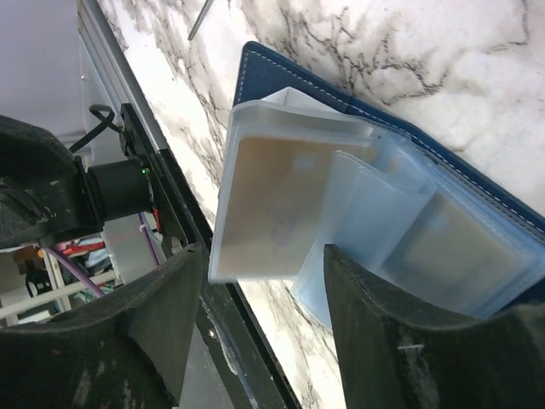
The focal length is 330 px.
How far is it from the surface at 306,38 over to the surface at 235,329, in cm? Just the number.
26.6

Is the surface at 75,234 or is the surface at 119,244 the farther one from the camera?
surface at 119,244

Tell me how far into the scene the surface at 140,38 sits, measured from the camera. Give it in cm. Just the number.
32.6

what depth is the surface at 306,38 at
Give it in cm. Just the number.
16.0

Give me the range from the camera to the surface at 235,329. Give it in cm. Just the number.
32.6

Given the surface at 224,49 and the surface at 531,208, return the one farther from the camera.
surface at 224,49

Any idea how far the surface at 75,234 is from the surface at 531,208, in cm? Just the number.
35.2

